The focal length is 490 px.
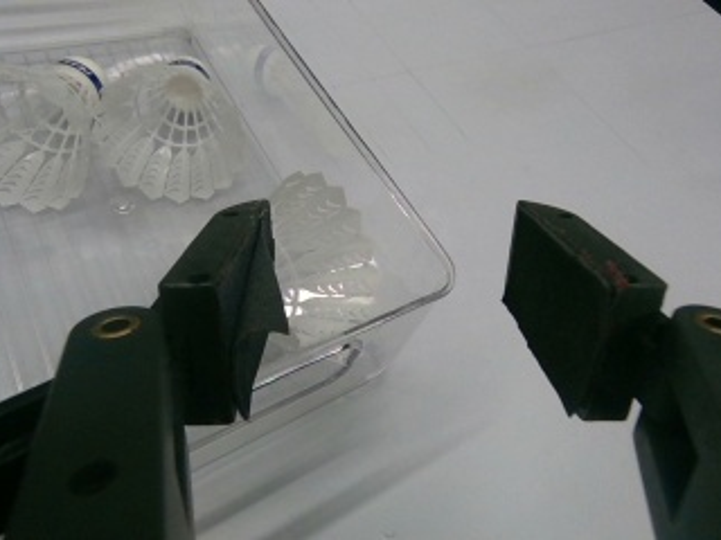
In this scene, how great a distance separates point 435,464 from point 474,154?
19.0 cm

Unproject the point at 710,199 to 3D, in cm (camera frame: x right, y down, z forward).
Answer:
(24.4, -4.9, 33.4)

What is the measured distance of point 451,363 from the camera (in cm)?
22.3

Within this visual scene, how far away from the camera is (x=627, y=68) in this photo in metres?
0.405

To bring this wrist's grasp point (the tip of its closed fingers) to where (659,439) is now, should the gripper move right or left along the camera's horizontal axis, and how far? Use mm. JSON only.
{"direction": "right", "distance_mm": 39}

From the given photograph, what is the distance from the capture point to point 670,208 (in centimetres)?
31.8

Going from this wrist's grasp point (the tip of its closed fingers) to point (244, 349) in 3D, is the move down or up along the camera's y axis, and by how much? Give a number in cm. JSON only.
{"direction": "down", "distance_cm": 1.9}

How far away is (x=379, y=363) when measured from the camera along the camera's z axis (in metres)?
0.196

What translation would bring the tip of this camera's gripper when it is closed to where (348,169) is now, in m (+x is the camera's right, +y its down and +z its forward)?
(-0.013, -0.051, 0.165)

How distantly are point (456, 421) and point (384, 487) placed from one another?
42 millimetres

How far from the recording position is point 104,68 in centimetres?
27.6

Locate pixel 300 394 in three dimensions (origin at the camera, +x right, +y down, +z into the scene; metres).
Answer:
(-0.020, 0.043, 0.168)

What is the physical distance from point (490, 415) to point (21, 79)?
283 millimetres

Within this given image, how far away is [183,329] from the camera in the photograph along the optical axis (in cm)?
7.8

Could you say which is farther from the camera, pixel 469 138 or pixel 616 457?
pixel 469 138

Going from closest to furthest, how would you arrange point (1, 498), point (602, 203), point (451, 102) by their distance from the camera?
point (1, 498)
point (602, 203)
point (451, 102)

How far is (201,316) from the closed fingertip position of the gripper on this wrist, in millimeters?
45

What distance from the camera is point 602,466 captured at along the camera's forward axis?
21.1 cm

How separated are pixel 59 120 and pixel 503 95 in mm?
275

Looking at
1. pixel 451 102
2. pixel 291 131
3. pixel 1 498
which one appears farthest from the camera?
pixel 451 102

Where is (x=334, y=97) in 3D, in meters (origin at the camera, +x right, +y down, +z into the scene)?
(-0.016, -0.107, 0.305)

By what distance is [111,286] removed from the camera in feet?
0.682

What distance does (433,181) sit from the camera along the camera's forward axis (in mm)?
284

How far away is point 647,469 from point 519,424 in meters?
0.147

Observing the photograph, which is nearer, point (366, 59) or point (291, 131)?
point (291, 131)

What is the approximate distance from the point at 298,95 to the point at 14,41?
158 mm
